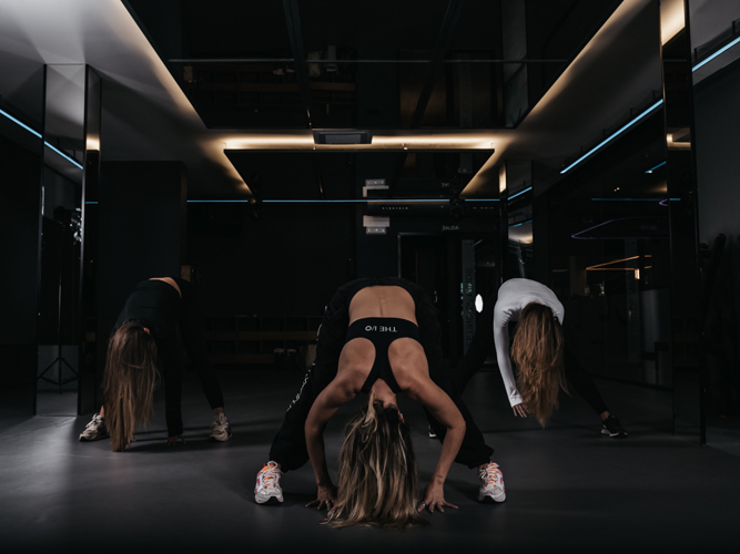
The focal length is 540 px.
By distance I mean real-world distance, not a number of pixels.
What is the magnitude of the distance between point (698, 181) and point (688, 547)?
277 centimetres

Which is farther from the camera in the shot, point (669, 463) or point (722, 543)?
point (669, 463)

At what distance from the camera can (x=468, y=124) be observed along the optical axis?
20.7 feet

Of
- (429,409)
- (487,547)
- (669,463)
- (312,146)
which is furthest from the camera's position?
(312,146)

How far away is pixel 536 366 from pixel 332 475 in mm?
1468

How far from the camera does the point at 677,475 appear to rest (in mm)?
2752

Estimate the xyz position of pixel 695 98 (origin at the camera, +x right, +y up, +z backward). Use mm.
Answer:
(2218, 1224, -3773)

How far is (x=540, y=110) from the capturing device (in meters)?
5.96

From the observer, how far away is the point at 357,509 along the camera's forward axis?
1945 mm

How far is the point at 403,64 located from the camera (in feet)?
17.2

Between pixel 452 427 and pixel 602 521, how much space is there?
0.65 meters

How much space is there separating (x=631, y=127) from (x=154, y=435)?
20.6 ft

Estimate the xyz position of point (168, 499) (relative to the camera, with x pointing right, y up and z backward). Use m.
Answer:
(-0.86, -0.95, -2.30)

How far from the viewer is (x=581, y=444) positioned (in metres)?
3.52

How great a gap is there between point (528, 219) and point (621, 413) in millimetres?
3670

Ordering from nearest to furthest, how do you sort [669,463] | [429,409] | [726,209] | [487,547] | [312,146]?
1. [487,547]
2. [429,409]
3. [669,463]
4. [726,209]
5. [312,146]

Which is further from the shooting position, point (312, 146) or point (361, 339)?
point (312, 146)

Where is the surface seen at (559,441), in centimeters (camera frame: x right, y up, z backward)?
(125, -109, -363)

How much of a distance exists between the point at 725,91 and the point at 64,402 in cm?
560

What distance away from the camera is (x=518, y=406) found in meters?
3.23

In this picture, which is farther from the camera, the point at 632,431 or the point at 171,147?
the point at 171,147

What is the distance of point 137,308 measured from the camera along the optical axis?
3217 millimetres

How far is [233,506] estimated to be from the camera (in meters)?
2.21
